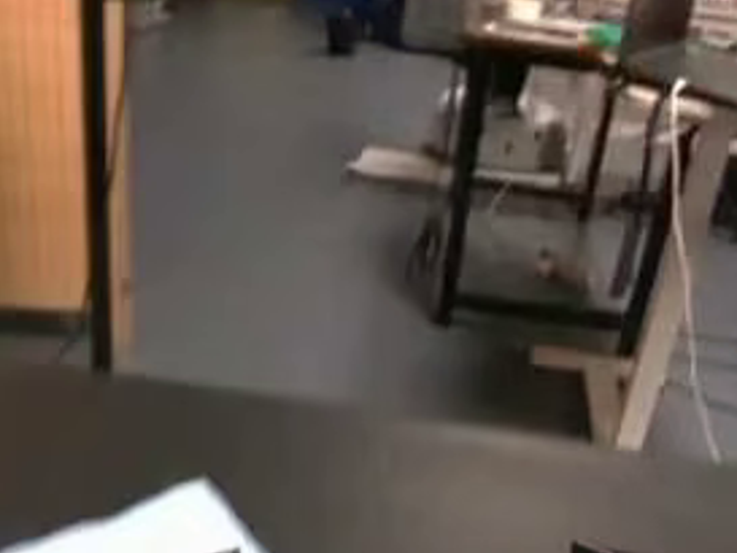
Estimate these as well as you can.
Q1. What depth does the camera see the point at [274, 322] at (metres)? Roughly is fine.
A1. 2.30 metres

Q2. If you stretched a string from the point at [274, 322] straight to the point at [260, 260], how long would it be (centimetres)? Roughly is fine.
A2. 38 centimetres

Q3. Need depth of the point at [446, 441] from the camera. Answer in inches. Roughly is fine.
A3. 18 inches

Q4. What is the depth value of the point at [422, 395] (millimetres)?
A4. 2040 millimetres

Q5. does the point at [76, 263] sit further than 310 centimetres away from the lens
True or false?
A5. false

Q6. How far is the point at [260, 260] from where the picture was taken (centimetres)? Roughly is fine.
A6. 263 centimetres

